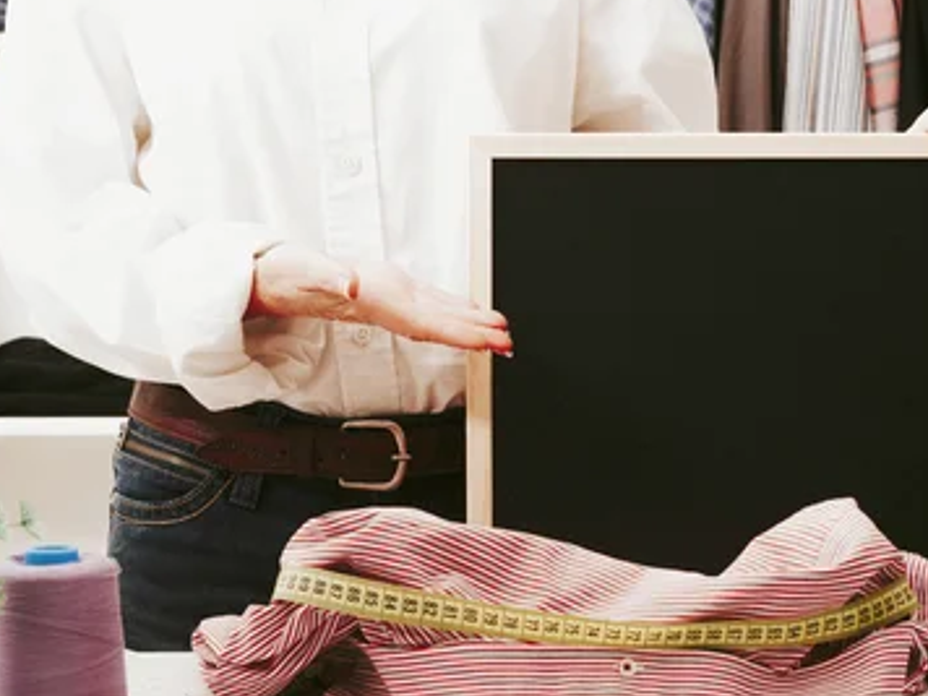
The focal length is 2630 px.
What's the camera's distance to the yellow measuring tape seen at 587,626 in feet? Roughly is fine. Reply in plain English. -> It's roughly 5 feet from the lens.
